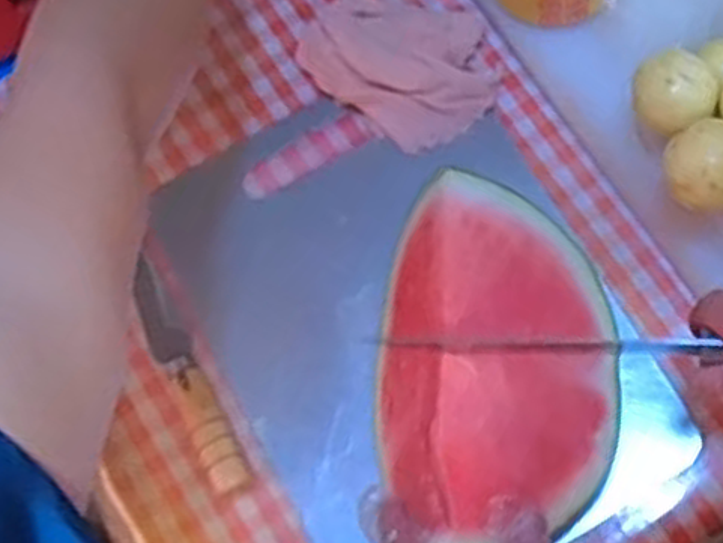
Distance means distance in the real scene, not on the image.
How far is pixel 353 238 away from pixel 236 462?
0.16 m

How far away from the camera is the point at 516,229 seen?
56.9cm

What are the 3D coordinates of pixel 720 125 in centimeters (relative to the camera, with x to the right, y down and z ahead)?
(19.7, -8.1, 53.3)

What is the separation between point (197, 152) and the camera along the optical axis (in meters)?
0.73

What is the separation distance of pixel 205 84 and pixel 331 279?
173 millimetres

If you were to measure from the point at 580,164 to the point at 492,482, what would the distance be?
239mm

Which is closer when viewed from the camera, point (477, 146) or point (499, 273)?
point (499, 273)

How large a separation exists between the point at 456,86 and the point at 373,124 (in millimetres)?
62

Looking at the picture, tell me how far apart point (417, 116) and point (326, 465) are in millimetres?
235

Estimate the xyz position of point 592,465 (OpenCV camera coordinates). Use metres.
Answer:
(0.128, 0.108, 0.547)

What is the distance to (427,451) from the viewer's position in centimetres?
53.3

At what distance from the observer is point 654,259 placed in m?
0.63

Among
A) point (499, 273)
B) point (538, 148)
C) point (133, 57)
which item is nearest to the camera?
point (133, 57)

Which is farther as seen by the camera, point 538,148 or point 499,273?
point 538,148

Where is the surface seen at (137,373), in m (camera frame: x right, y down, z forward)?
(-0.139, 0.065, 0.683)

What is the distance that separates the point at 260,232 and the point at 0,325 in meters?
0.31

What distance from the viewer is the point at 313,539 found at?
62.8 cm

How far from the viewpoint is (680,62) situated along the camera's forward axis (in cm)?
54.7

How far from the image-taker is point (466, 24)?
2.283 ft

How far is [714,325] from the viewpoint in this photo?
1.524ft

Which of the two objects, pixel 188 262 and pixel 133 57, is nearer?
pixel 133 57

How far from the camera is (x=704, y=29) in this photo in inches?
25.34

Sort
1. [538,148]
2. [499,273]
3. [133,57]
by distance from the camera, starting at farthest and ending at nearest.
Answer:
[538,148] → [499,273] → [133,57]
